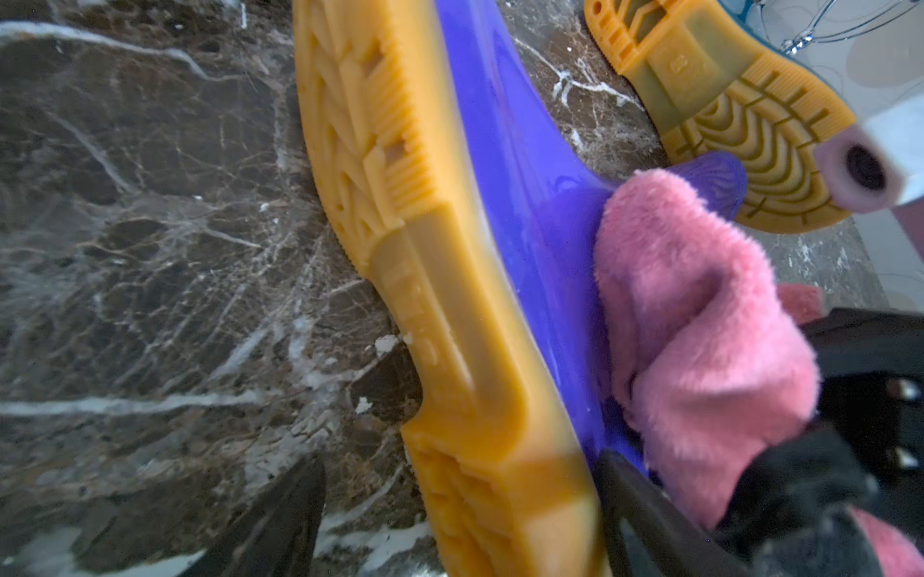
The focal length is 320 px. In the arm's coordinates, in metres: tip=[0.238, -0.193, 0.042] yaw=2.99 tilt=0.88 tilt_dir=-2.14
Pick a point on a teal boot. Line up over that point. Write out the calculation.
Teal boot: at (719, 100)
Going straight down, the gripper lands at: (457, 470)
Error right in the image ~ 0.198 m
Error up in the image ~ 0.205 m
Image right, in the arm's axes = (cos(yaw), sin(yaw)) = (cos(2.99), sin(2.99)) = (-0.989, 0.151)
Image up, in the arm's axes = (-sin(yaw), cos(yaw)) = (-0.151, -0.989)
Move = error right * image right + error up * image up = 0.198 * (-0.989, 0.151) + 0.205 * (-0.151, -0.989) = (-0.227, -0.173) m
Target = tip + move = (0.238, -0.193) + (-0.227, -0.173) = (0.011, -0.366) m
Length of the move = sqrt((-0.227)**2 + (-0.173)**2) = 0.285 m
Lined up before moving (within 0.02 m)? 0.285 >= 0.02, so no
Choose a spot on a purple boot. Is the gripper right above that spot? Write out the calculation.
Purple boot: at (450, 300)
Going straight down, the gripper lands at: (457, 470)
Error right in the image ~ -0.016 m
Error up in the image ~ 0.039 m
Image right, in the arm's axes = (cos(yaw), sin(yaw)) = (cos(2.99), sin(2.99)) = (-0.989, 0.151)
Image up, in the arm's axes = (-sin(yaw), cos(yaw)) = (-0.151, -0.989)
Move = error right * image right + error up * image up = -0.016 * (-0.989, 0.151) + 0.039 * (-0.151, -0.989) = (0.010, -0.041) m
Target = tip + move = (0.238, -0.193) + (0.010, -0.041) = (0.248, -0.234) m
Length of the move = sqrt(0.010**2 + (-0.041)**2) = 0.042 m
Lined up (within 0.02 m)? 0.042 >= 0.02, so no
